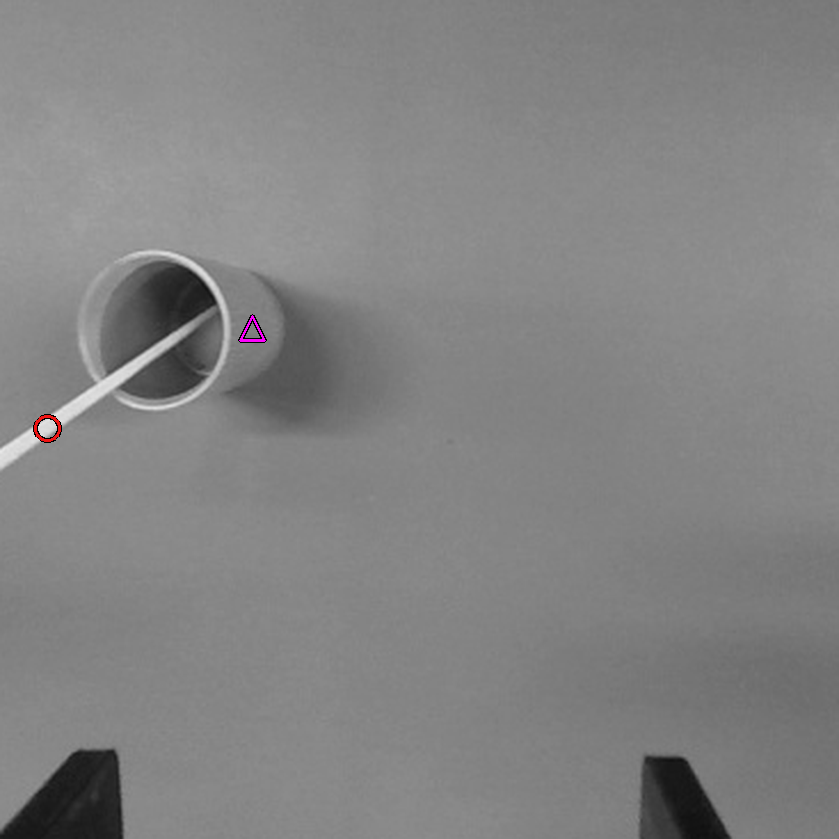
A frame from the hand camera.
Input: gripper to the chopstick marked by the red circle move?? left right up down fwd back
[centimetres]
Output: Travel 18.2 cm to the left, 4.1 cm up and 27.2 cm forward.
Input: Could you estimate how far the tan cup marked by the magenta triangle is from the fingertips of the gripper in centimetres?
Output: It measures 37.7 cm.
